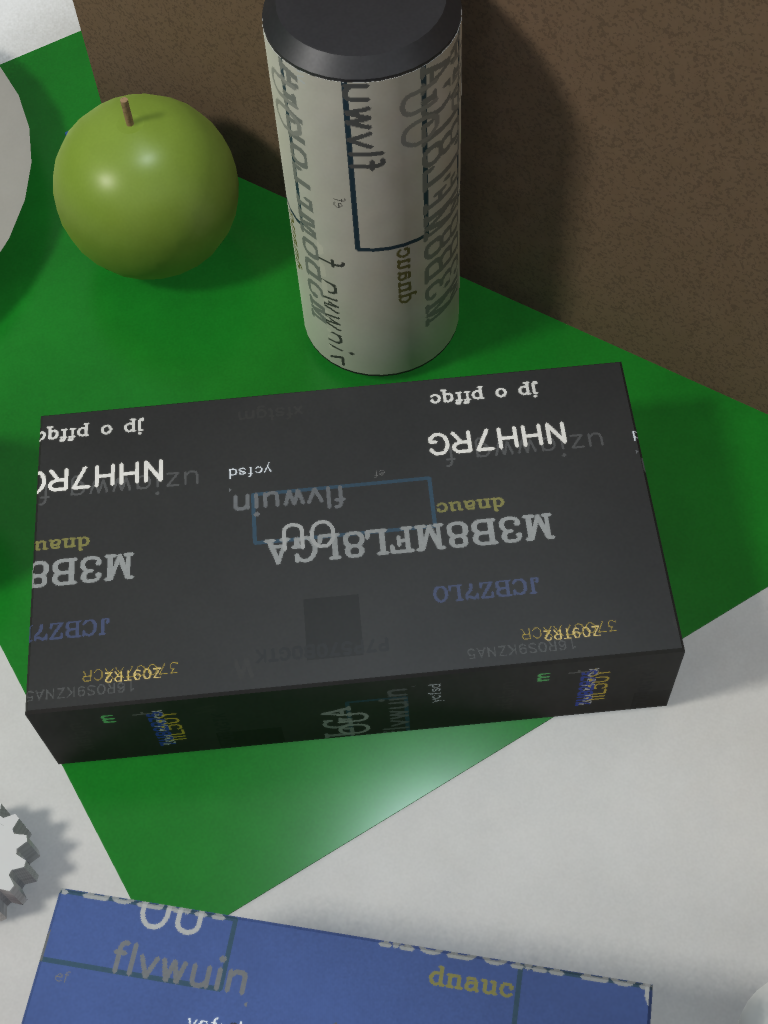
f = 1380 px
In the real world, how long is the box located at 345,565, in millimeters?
175

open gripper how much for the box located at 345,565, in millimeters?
103

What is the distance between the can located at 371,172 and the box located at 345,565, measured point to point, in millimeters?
109

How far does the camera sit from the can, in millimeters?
379

